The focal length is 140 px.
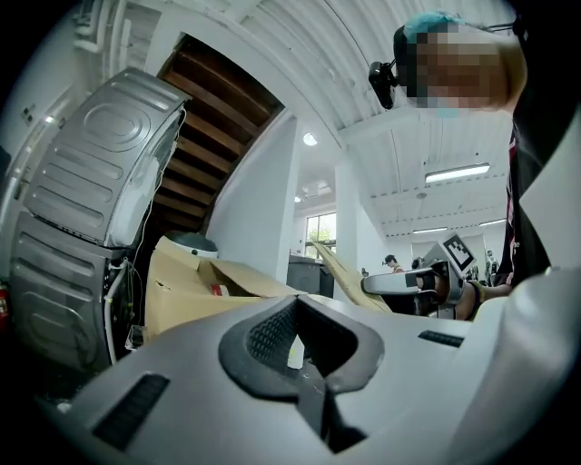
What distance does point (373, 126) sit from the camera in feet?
3.898

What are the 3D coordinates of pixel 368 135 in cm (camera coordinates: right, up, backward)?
(90.0, 112.7, -130.7)

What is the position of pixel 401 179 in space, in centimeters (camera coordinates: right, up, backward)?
(204.9, 96.4, -207.1)

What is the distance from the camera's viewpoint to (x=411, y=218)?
3455mm

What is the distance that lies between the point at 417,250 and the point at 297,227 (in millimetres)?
5216

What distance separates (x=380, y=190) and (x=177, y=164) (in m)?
3.455

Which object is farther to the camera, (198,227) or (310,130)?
(198,227)

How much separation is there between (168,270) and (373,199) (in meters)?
3.513

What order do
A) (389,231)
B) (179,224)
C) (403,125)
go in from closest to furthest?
(403,125) < (179,224) < (389,231)

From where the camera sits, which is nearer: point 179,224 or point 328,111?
point 328,111

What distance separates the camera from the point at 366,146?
64.62 inches

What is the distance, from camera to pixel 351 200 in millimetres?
1490

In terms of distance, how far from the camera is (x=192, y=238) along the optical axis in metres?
1.004

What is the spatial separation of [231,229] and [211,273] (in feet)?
2.248

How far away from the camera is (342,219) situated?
4.935ft

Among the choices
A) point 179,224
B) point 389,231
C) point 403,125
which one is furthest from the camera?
point 389,231

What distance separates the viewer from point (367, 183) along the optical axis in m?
2.432

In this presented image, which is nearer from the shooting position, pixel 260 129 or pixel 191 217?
pixel 260 129

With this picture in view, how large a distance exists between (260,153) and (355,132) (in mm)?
1155

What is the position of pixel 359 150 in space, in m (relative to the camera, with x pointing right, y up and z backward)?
(0.999, 1.187, -1.727)

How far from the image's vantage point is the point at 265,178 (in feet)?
3.903

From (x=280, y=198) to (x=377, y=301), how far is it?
881mm

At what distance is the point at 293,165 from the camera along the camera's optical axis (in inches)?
40.08
